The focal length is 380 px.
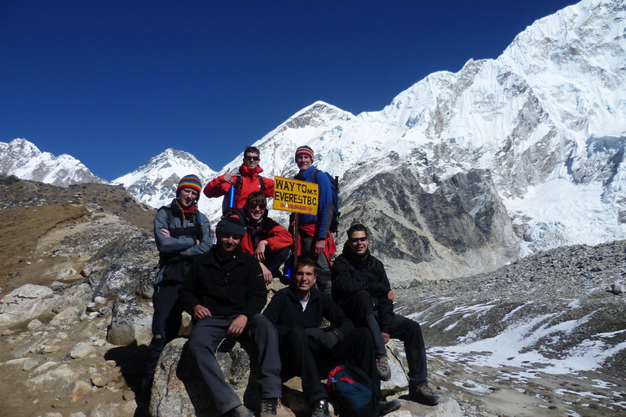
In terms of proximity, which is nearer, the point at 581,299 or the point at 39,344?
the point at 39,344

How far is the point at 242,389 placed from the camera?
4.25 meters

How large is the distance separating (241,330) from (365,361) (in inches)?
55.7

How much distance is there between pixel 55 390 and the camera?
15.7 ft

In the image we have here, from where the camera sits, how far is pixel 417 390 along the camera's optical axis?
183 inches

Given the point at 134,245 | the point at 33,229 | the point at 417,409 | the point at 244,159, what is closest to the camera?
the point at 417,409

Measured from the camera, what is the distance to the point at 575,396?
23.2 ft

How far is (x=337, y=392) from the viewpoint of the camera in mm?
4004

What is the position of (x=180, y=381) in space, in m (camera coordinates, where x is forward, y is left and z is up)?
(4.10, 1.43, -1.87)

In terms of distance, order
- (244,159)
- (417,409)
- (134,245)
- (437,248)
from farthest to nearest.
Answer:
1. (437,248)
2. (134,245)
3. (244,159)
4. (417,409)

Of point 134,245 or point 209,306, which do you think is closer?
point 209,306

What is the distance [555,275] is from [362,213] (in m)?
50.8

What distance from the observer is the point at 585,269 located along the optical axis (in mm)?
18641

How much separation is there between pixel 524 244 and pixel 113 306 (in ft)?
273

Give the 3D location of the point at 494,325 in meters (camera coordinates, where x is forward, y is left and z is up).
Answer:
(14.70, -7.04, -4.54)

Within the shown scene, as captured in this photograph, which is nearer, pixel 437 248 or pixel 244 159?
pixel 244 159

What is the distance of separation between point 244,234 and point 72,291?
6.66m

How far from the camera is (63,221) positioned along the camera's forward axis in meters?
23.2

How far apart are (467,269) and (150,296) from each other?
73459 mm

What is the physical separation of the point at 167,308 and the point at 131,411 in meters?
1.20

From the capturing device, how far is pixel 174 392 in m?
4.03

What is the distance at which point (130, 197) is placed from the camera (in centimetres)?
7481

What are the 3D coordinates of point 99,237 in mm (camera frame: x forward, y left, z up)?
(19531, 10995, -1493)
